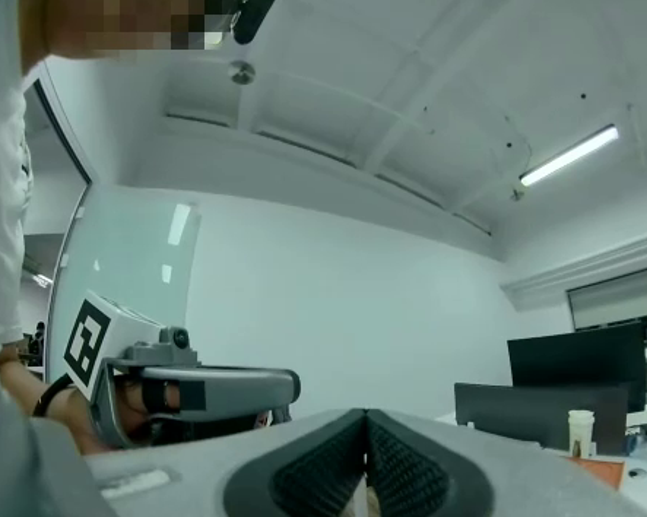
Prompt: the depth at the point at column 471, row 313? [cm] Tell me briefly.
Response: The camera sees the point at column 471, row 313 at a depth of 234.7 centimetres.

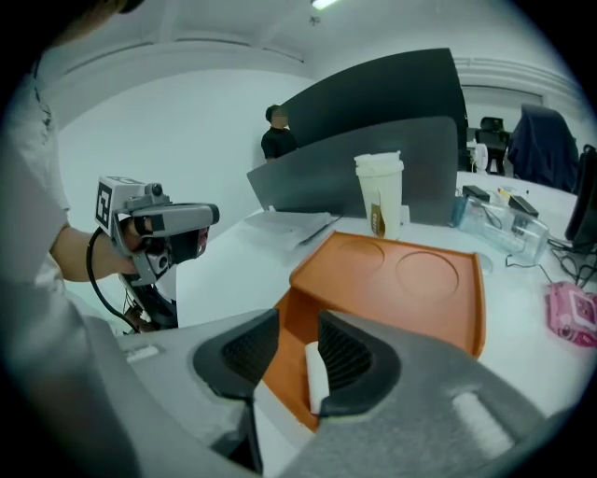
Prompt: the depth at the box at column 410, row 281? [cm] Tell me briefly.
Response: The camera sees the box at column 410, row 281 at a depth of 14.7 centimetres.

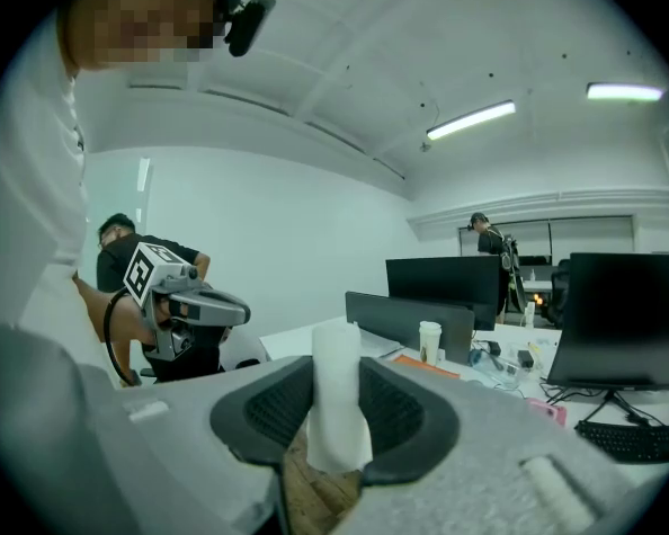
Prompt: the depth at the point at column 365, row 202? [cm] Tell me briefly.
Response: The camera sees the point at column 365, row 202 at a depth of 267.4 centimetres.

